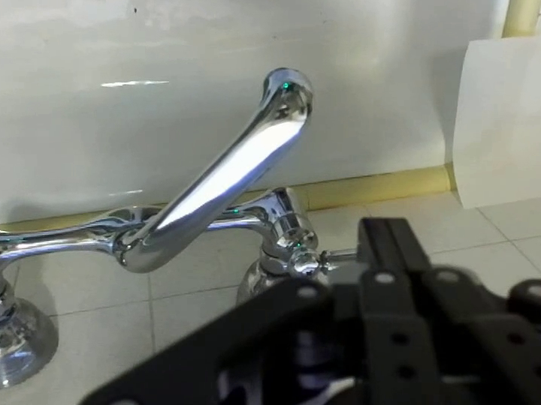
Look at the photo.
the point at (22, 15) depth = 54.9 centimetres
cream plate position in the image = Can't see any cream plate
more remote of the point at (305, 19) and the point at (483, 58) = The point at (305, 19)
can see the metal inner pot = Nope
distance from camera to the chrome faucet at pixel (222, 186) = 29.4 centimetres
